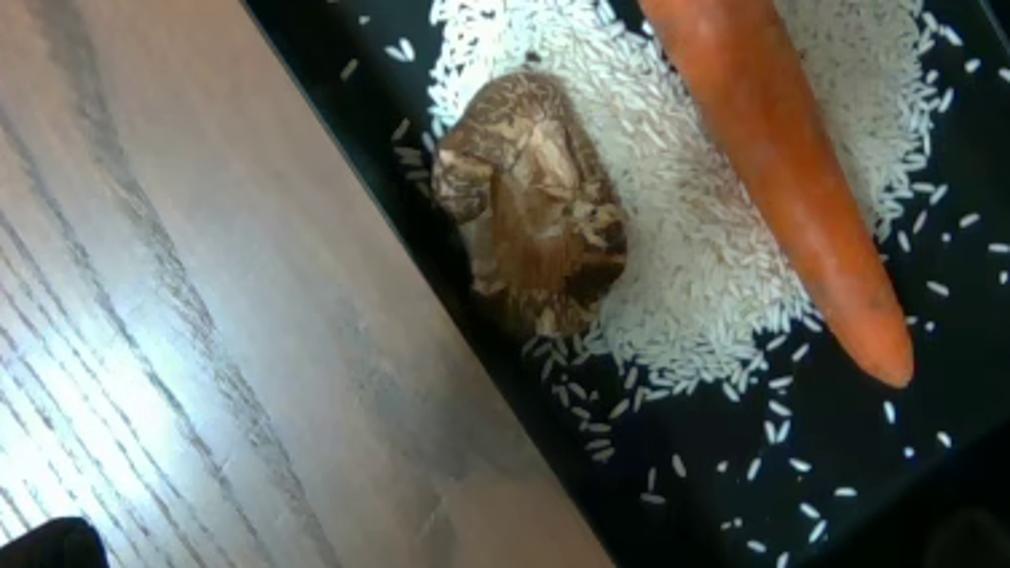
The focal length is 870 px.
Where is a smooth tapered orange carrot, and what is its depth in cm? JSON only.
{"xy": [708, 6], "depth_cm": 21.0}
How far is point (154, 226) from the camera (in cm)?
22.3
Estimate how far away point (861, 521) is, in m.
0.249
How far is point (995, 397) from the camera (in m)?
0.254
